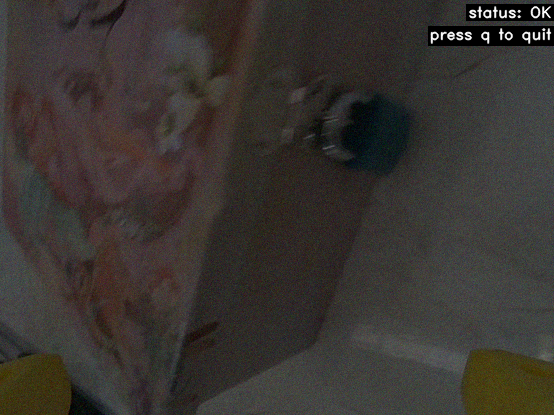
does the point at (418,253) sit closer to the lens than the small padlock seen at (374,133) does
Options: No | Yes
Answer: No
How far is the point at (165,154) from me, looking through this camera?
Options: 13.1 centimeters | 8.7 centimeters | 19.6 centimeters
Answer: 13.1 centimeters
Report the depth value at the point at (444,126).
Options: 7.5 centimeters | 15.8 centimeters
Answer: 15.8 centimeters
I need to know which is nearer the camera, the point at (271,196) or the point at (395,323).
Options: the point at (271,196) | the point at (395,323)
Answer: the point at (271,196)
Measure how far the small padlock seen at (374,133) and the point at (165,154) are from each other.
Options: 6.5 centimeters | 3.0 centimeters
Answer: 6.5 centimeters
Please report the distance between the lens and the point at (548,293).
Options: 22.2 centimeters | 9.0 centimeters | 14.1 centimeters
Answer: 14.1 centimeters
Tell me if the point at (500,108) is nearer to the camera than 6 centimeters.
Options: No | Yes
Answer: No
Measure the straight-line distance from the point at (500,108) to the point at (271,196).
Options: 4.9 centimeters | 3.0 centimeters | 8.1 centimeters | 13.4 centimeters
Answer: 8.1 centimeters
